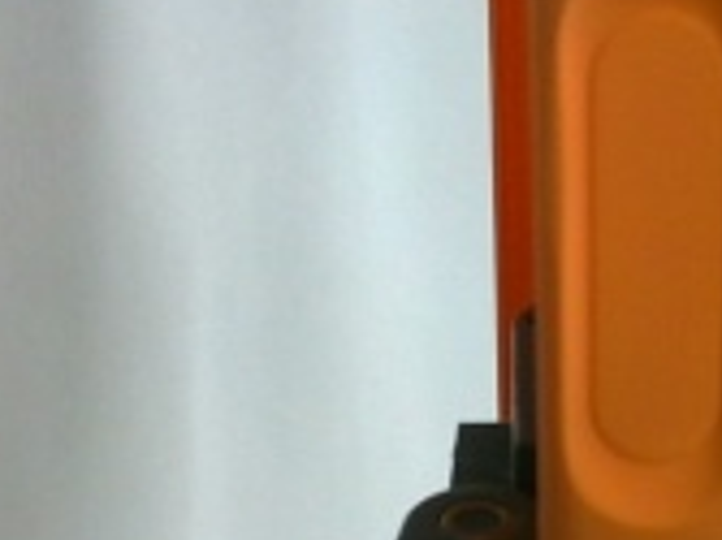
I'd like to know the distance between the point at (110, 140) and the point at (572, 300).
[a] 0.16 m
[b] 0.23 m
Answer: [a] 0.16 m
Checking: how far is the point at (348, 386) from my camera right now?
[a] 0.50 m
[b] 0.25 m
[c] 0.35 m
[d] 0.17 m
Answer: [b] 0.25 m
How far off is the point at (572, 300) from whoever took this picture?
[a] 0.08 m
[b] 0.05 m
[c] 0.03 m
Answer: [b] 0.05 m
Find the distance between the point at (201, 110) and the point at (348, 386).
[a] 0.08 m
[b] 0.05 m
Answer: [a] 0.08 m
closer one? the point at (110, 140) / the point at (469, 330)
[a] the point at (110, 140)
[b] the point at (469, 330)
Answer: [a] the point at (110, 140)
closer one? the point at (201, 110) / the point at (417, 114)
[a] the point at (417, 114)
[b] the point at (201, 110)
Answer: [b] the point at (201, 110)
Estimate depth: the point at (361, 347).
[a] 0.26 m
[b] 0.15 m
Answer: [a] 0.26 m
